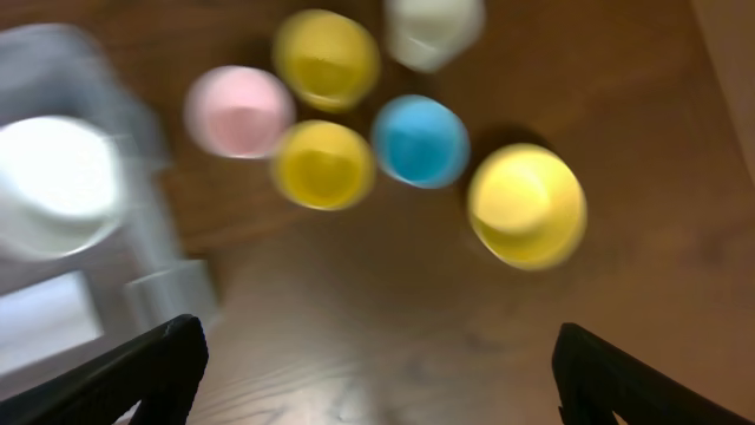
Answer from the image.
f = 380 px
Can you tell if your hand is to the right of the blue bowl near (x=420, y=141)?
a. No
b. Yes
a
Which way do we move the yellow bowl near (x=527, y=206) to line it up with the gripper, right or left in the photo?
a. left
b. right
a
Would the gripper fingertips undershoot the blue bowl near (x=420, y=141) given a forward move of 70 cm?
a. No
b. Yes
a
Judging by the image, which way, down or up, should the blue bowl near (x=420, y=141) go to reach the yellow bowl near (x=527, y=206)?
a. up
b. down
b
